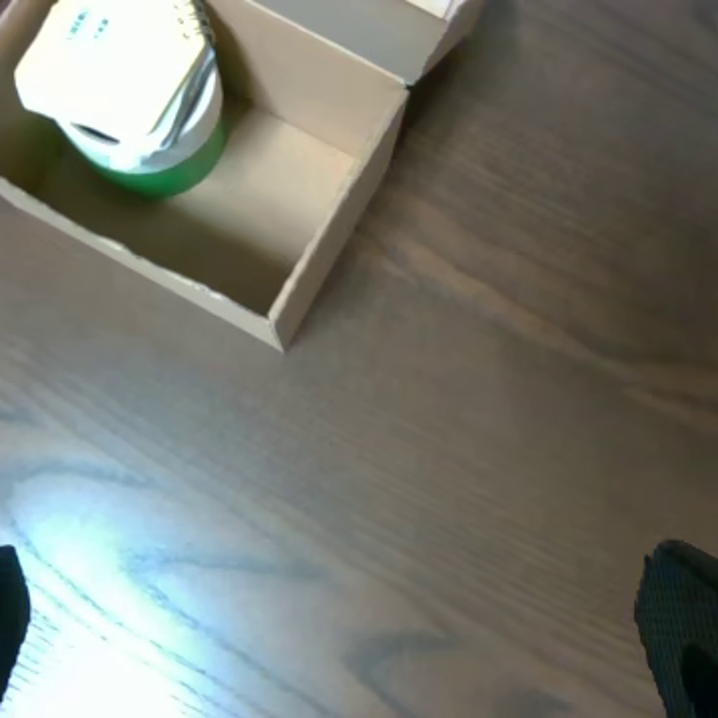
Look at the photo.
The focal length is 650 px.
The axial distance from the jaws to the box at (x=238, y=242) is 0.32 m.
Straight-line range from the fingertips to the yellow spiral-bound notepad: 0.30 m.
To line up with the box, the gripper must shift left.
